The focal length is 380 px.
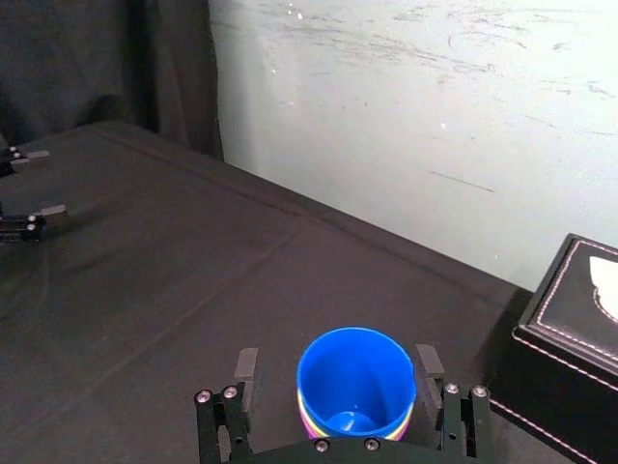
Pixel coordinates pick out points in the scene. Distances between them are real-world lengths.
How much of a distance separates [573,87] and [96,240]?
0.64 m

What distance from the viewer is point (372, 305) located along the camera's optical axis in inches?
14.93

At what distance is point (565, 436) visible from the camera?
0.26 metres

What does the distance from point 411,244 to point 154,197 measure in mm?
368

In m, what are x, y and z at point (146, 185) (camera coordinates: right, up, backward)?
(-0.255, 0.081, -0.581)

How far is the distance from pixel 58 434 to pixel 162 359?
0.290ft

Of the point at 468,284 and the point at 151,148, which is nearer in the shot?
the point at 468,284

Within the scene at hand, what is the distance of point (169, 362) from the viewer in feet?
1.09

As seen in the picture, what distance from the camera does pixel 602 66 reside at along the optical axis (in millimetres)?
458

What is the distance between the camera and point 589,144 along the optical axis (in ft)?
1.65

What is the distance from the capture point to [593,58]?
18.11 inches

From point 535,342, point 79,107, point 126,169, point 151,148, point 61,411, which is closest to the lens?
point 535,342

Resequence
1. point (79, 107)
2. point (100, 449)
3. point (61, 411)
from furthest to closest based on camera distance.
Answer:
point (79, 107) → point (61, 411) → point (100, 449)

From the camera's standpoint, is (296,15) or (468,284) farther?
(296,15)

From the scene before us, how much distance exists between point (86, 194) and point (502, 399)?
1.914 feet

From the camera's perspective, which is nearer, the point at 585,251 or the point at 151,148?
the point at 585,251

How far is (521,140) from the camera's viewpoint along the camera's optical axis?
557 millimetres

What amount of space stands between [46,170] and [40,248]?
229mm

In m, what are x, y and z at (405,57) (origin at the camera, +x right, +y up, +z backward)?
(0.150, 0.294, -0.616)

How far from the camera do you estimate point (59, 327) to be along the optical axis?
0.37 meters

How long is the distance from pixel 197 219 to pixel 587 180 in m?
0.54

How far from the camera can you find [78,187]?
0.58 metres

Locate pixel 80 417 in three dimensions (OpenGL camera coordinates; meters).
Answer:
(-0.183, -0.141, -0.296)
